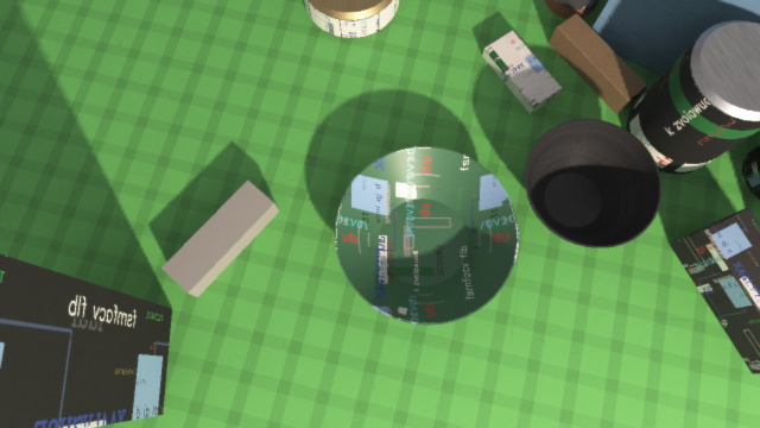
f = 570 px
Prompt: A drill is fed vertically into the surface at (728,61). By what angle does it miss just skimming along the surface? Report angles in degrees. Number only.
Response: 90

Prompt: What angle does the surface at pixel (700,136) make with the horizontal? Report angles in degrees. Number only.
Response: 90

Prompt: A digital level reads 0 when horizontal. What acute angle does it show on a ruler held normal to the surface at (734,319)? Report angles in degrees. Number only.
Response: 0

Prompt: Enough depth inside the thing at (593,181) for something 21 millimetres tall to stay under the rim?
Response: yes

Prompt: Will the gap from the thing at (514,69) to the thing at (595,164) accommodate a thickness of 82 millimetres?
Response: no

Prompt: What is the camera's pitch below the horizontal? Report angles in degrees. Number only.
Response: 74

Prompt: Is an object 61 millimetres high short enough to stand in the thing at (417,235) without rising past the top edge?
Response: no

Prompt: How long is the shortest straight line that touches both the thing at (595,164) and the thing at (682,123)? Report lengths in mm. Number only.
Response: 17

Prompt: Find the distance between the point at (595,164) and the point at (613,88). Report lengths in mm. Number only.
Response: 65

